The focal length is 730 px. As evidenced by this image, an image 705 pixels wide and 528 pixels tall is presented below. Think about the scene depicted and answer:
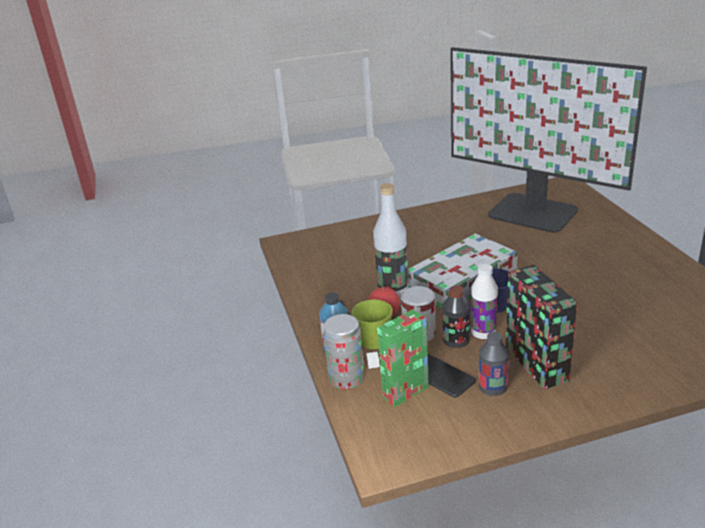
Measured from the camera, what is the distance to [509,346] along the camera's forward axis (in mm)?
1578

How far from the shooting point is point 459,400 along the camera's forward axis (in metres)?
1.47

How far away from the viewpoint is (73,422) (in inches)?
98.67

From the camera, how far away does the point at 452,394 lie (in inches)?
58.00

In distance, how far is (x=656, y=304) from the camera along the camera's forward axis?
169.3 centimetres

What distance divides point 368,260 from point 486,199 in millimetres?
481

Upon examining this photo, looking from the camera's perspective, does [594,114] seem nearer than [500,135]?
Yes

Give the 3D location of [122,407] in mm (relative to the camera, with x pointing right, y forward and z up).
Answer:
(-804, 2553, -503)

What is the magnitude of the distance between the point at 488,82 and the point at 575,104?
0.806 ft

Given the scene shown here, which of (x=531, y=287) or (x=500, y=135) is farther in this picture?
(x=500, y=135)

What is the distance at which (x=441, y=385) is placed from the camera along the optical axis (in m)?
1.50

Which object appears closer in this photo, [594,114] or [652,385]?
[652,385]

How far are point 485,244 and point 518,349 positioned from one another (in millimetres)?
398

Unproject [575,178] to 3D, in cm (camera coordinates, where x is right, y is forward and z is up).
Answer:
(60.2, 198.1, 23.3)

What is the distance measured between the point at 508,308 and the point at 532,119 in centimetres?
66.8

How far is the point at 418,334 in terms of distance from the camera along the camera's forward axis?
4.659ft

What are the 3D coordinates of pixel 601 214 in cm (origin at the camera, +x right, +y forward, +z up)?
(70.7, 207.9, 14.1)

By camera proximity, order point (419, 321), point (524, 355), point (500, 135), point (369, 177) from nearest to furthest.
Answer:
point (419, 321), point (524, 355), point (500, 135), point (369, 177)

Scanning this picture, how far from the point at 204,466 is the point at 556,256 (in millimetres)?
1247

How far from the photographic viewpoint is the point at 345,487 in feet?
7.13

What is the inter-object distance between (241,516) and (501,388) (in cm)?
101.5

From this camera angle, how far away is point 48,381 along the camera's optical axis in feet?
8.89

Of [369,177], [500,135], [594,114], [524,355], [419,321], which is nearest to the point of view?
[419,321]
